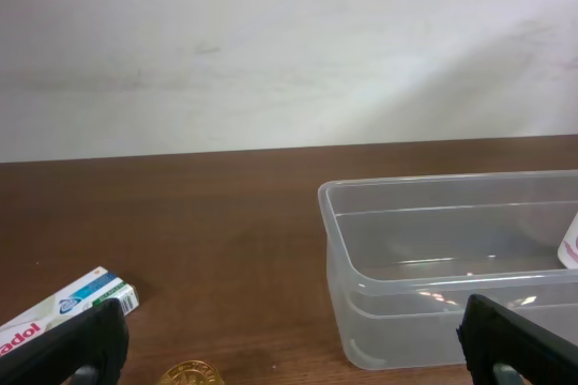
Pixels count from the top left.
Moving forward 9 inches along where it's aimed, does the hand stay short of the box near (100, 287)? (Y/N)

N

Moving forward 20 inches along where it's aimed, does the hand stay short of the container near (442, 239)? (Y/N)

N

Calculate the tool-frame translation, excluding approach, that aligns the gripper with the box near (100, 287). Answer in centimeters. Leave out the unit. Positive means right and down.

(-17.2, 13.4)

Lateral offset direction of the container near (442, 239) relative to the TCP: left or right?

right

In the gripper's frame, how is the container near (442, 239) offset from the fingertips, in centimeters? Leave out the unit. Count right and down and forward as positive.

(14.5, 12.2, 22.2)

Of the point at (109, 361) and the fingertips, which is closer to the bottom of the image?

the point at (109, 361)

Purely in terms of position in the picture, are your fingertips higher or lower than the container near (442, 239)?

lower

